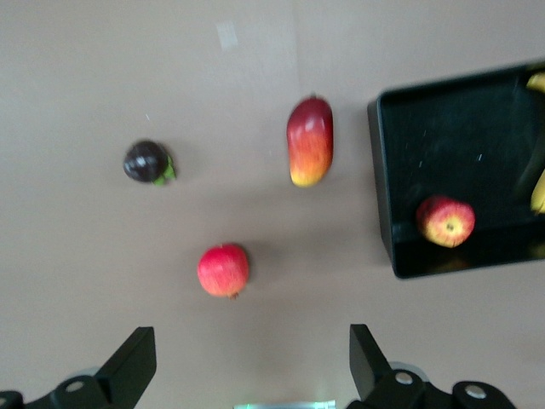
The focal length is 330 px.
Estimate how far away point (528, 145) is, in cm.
47.0
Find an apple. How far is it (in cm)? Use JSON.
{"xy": [445, 219], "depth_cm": 44.2}
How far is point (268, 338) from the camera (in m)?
0.59
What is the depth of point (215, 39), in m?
0.45
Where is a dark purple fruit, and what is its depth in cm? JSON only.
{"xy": [146, 159], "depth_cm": 44.8}
